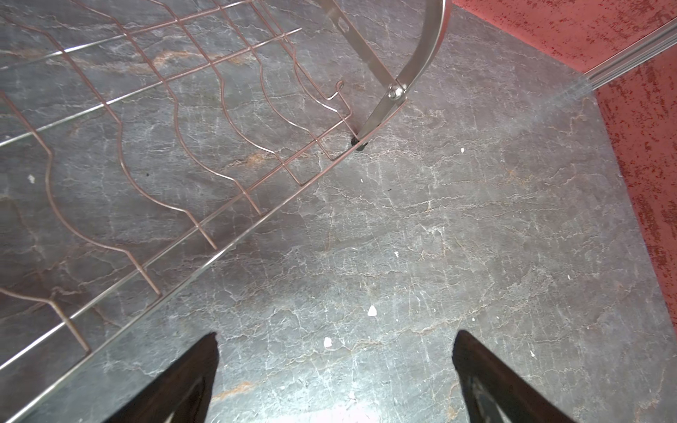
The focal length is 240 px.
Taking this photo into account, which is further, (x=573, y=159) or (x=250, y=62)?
(x=573, y=159)

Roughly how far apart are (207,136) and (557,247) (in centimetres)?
47.4

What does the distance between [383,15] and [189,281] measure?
0.39 m

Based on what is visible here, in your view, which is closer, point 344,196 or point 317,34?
point 344,196

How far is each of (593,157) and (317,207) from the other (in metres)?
0.58

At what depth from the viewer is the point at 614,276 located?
38.7cm

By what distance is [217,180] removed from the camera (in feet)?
0.65

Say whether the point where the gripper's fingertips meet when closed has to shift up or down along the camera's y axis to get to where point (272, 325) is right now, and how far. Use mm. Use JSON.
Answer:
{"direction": "down", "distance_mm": 33}

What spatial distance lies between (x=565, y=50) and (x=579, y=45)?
0.074 ft

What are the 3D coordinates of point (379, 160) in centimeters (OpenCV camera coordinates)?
(4.8, -5.2, 26.8)

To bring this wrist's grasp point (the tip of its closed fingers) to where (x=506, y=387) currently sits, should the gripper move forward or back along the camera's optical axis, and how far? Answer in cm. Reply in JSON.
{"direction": "back", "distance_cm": 2.7}

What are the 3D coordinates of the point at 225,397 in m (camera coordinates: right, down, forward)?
(-0.077, 0.121, 0.165)

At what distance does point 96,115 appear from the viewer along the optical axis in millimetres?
179

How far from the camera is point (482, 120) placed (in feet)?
1.19

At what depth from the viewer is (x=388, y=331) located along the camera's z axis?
22.0cm

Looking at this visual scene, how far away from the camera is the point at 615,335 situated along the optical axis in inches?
13.67

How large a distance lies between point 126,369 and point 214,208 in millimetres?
110

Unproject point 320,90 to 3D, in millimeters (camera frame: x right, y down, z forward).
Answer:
(-17, -123, 262)

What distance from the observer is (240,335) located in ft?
0.58

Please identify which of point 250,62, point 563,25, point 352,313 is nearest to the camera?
point 352,313

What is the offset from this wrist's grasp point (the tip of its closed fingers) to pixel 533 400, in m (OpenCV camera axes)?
(0.053, -0.004, -0.032)

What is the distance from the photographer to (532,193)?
0.36m

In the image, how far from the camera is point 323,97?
261 millimetres

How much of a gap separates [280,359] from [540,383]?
0.30 meters

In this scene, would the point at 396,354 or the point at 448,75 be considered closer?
the point at 396,354

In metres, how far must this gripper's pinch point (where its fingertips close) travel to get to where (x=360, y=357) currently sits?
0.13

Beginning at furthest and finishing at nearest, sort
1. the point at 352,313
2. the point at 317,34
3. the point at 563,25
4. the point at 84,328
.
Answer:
the point at 563,25 > the point at 317,34 > the point at 352,313 > the point at 84,328
